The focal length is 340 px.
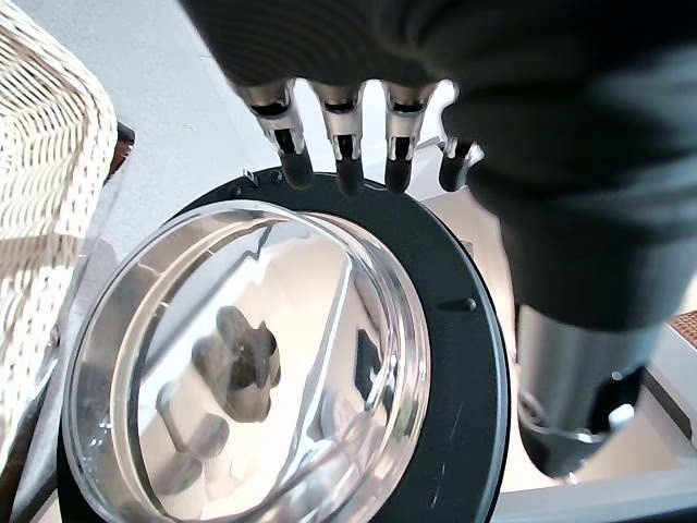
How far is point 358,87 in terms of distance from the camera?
0.401 ft

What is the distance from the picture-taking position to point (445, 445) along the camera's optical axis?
239 mm

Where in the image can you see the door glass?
[241, 361]

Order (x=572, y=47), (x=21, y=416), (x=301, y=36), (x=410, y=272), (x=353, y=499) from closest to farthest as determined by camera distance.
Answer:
(x=572, y=47), (x=301, y=36), (x=21, y=416), (x=353, y=499), (x=410, y=272)

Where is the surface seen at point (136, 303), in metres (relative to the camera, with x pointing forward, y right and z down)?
(0.317, -0.203, 0.021)

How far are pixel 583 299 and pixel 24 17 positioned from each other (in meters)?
0.321

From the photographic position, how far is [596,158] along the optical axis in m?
0.049

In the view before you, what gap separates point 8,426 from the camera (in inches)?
6.76

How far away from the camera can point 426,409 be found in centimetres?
24.9

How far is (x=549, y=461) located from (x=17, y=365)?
0.245 m

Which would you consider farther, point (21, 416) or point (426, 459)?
point (426, 459)

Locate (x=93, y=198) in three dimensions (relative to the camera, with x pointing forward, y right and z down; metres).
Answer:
(0.224, -0.172, -0.054)

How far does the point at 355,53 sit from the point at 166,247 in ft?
0.994

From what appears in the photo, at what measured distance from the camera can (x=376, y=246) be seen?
306 millimetres

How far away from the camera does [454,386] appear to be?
0.254 m

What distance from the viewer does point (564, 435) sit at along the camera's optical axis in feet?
0.266

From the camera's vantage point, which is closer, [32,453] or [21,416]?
[21,416]
